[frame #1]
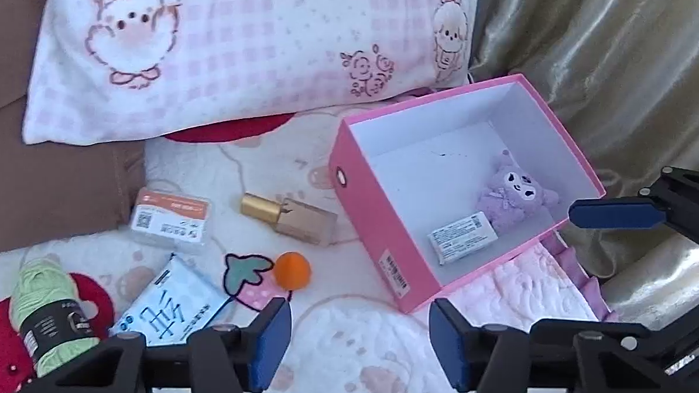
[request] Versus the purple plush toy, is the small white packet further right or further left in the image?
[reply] left
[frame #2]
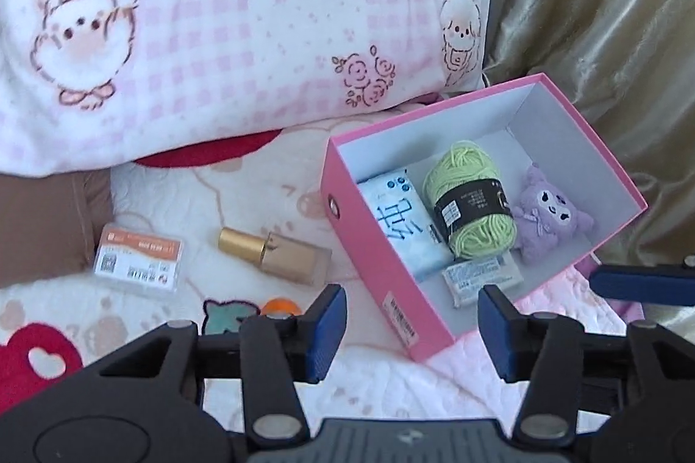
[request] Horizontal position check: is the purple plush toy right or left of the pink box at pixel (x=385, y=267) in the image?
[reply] right
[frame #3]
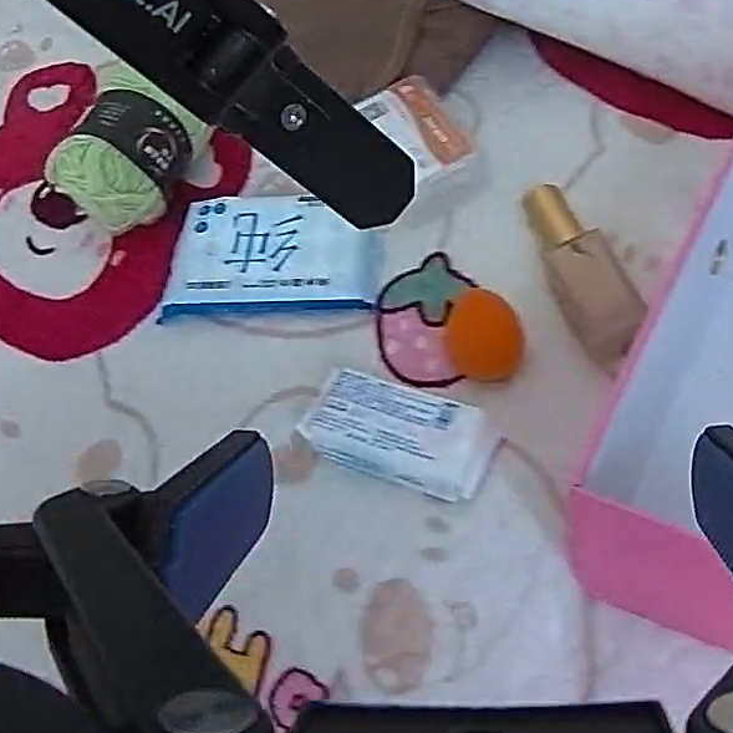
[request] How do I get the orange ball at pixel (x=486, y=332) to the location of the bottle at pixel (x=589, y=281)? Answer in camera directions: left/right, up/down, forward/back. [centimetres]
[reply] right: 5.3 centimetres; up: 2.4 centimetres; forward: 2.5 centimetres
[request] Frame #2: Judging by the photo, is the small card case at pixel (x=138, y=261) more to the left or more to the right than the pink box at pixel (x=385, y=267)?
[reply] left
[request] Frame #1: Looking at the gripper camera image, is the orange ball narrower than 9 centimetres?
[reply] yes
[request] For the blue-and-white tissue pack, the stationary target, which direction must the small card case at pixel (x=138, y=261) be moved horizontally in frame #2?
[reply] right
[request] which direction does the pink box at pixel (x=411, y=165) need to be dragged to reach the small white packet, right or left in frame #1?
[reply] left
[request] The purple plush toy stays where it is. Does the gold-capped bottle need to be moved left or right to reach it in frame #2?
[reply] right
